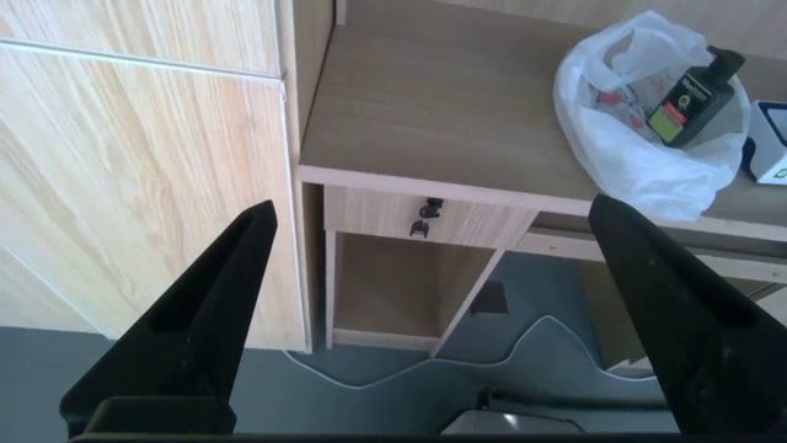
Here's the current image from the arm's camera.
the small black bottle aperture needed (m) = 0.069
